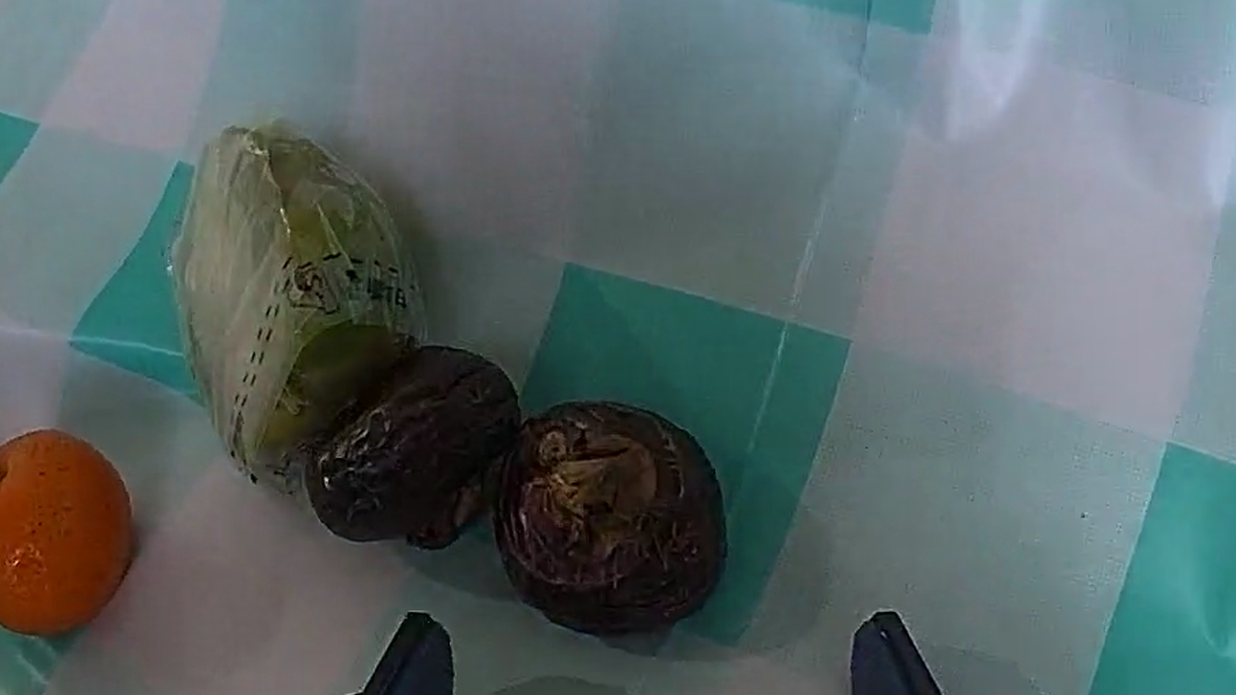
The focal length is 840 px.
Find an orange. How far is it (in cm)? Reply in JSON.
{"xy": [37, 532], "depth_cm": 12.1}
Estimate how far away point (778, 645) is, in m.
0.13
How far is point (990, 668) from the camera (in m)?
0.12
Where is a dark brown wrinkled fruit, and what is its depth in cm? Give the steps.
Position in the image: (605, 500)
Edge pixels: (609, 404), (609, 634)
Span in pixels = 634 - 404 = 230 px
True span ~ 3.6 cm
Distance = focal length * true span / span in pixels = 840 * 3.6 / 230 = 13.1 cm
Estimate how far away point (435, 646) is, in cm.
10.9
